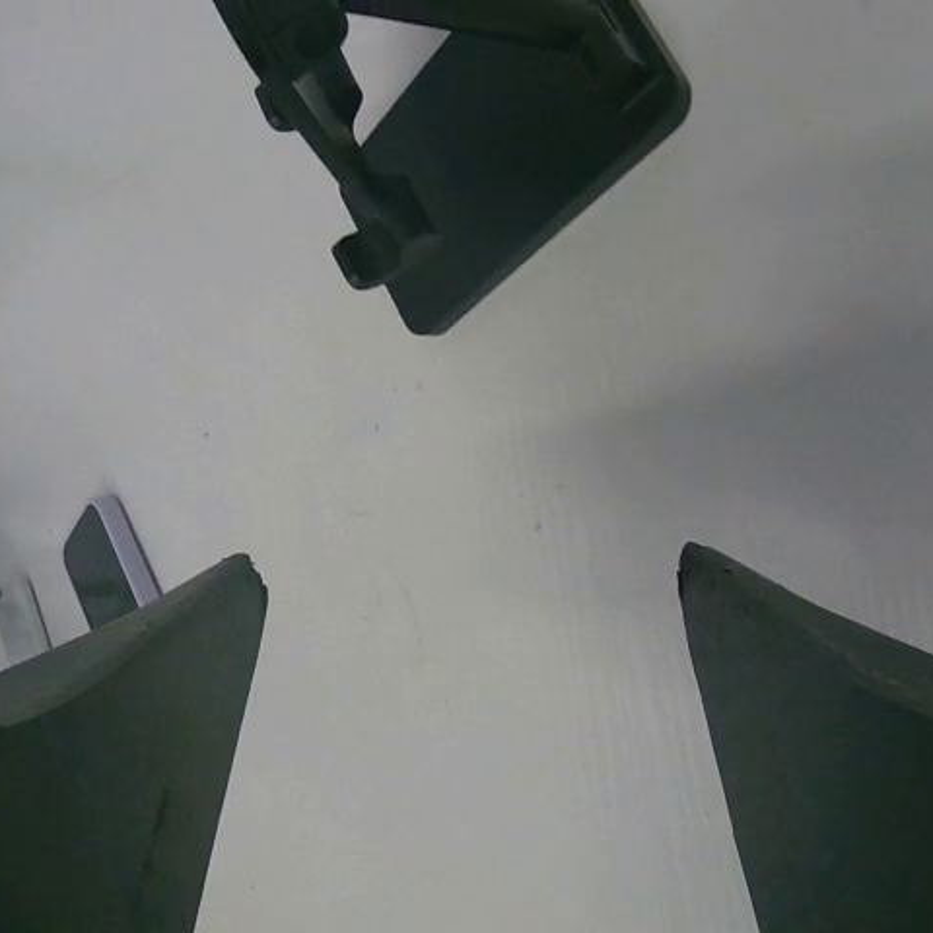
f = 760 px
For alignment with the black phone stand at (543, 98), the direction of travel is right.
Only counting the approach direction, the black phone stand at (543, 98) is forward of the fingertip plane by 5.6 inches.
